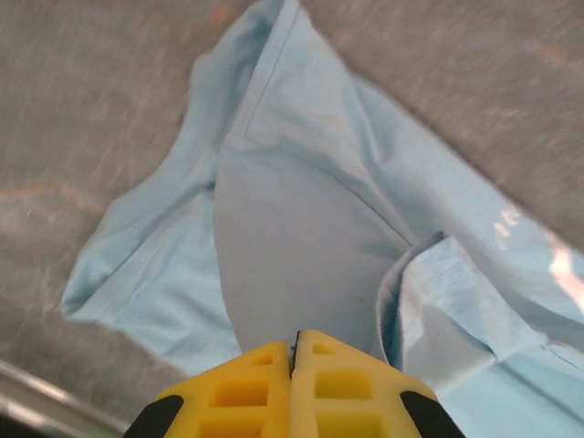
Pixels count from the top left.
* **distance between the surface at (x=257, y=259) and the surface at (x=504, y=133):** 203 millimeters
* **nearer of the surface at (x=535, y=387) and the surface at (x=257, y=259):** The surface at (x=257, y=259)
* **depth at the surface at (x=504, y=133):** 263 millimeters
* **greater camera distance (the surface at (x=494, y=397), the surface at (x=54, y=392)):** The surface at (x=494, y=397)
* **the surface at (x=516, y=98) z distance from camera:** 261 millimeters
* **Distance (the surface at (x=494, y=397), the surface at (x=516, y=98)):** 233 millimeters
